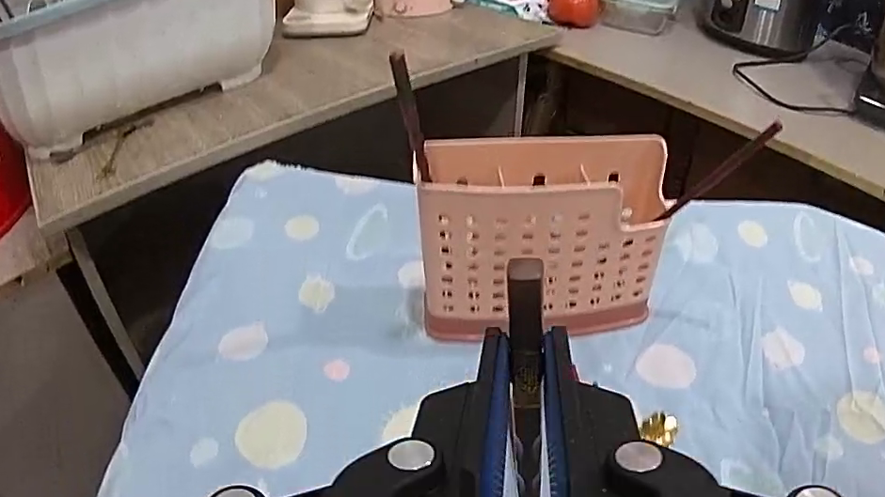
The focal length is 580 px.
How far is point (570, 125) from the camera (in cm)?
113.3
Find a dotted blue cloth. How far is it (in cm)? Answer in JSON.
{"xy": [798, 352], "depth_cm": 44.3}
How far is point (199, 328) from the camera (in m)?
0.41
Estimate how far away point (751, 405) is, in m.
0.40
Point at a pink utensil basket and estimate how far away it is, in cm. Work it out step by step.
Pixel: (574, 204)
Edges: (421, 241), (664, 232)
Span in the image = sqrt((664 - 421)**2 + (241 - 232)**2) = 243 px
Real span ~ 17.7 cm
Distance from the camera = focal length * real span / span in the image = 580 * 17.7 / 243 = 42.2 cm
